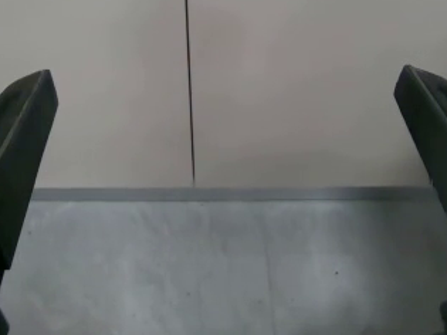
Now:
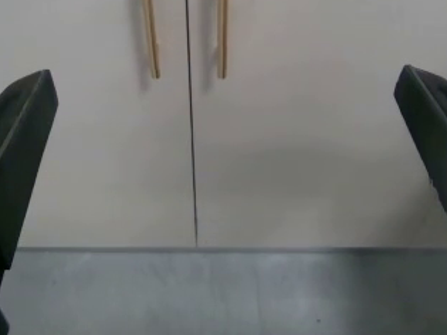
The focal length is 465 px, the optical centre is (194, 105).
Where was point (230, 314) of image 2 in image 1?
[233, 267]
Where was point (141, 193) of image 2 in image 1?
[127, 111]
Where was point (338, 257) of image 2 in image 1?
[355, 203]
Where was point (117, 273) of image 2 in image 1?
[102, 223]
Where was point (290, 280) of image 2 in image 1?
[302, 230]
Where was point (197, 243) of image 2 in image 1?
[195, 183]
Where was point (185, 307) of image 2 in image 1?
[180, 259]
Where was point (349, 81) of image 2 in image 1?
out of view
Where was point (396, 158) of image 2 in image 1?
[435, 58]
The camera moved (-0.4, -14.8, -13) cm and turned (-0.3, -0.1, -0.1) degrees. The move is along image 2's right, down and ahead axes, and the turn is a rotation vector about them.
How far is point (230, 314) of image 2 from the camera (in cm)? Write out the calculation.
Match in image 1: (233, 267)
Lens distortion: small
Corrected for the turn = (233, 267) rotated by (0.3, 0.1, 0.1) degrees = (233, 264)
Parallax in y = 264 - 314 = -50 px
Pixels from centre = 264 - 105 = 159 px
Depth = (focal length * move down - pixels from centre * move ahead) / parallax = (465 * (-14.8) - 159 * (-13)) / (-50) = (-6882 - (-2067)) / (-50) = -4815 / (-50) = 96.3 cm
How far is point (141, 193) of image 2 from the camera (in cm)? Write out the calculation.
Match in image 1: (127, 111)
Lens distortion: small
Corrected for the turn = (127, 111) rotated by (0.3, 0.1, 0.1) degrees = (128, 108)
Parallax in y = 108 - 193 = -85 px
Pixels from centre = 108 - 105 = 3 px
Depth = (focal length * move down - pixels from centre * move ahead) / parallax = (465 * (-14.8) - 3 * (-13)) / (-85) = (-6882 - (-39)) / (-85) = -6843 / (-85) = 80.5 cm
